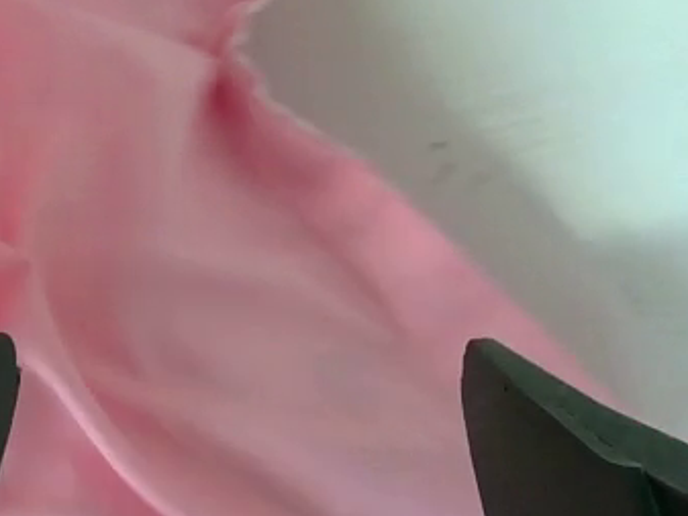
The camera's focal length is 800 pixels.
Going by depth from the camera, is the surface at 611,149 the nearer one relative to the pink cloth at 150,382?
(A) No (B) Yes
Answer: (A)
Please tell me the depth of the surface at 352,25 as seen from the camera.
(A) 209 mm (B) 340 mm (C) 554 mm
Answer: (B)
Is the camera more than 400 mm away from the surface at 254,388?
(A) Yes (B) No
Answer: (B)
If you stretched a string from the surface at 570,35 straight to the pink cloth at 150,382, how long would it be?
(A) 195 mm (B) 336 mm
Answer: (A)
Need to know if the surface at 156,308 is further from the camera than the surface at 680,421.
(A) Yes (B) No
Answer: (B)
Checking: how far is the surface at 570,35 from my camera right now?
(A) 302 mm (B) 159 mm
Answer: (A)
depth from camera for the surface at 248,247
(A) 269 mm (B) 152 mm
Answer: (A)
